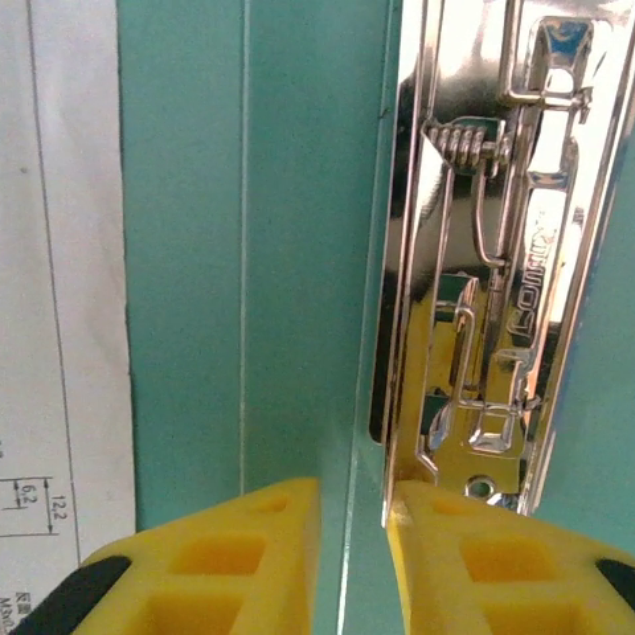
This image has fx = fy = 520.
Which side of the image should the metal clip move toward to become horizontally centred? Left.
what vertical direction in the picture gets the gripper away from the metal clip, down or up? Down.
